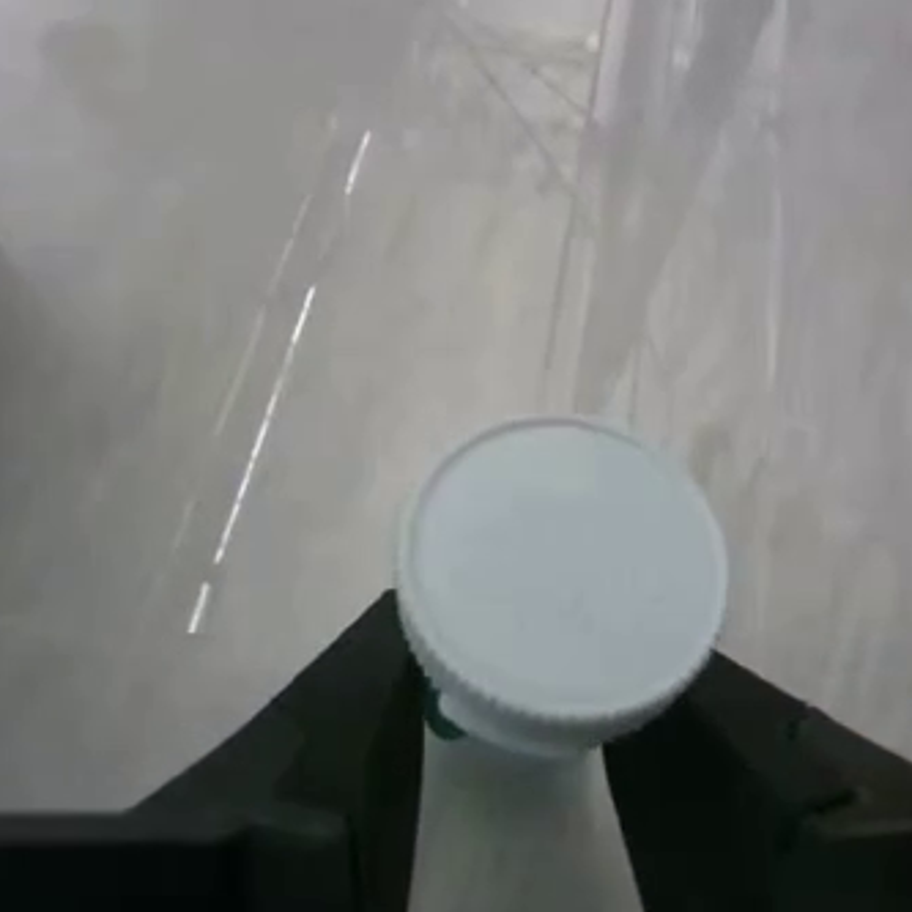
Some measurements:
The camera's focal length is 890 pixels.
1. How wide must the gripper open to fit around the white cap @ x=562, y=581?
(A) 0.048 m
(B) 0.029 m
(B) 0.029 m
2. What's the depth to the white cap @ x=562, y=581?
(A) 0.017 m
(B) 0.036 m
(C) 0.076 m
(C) 0.076 m
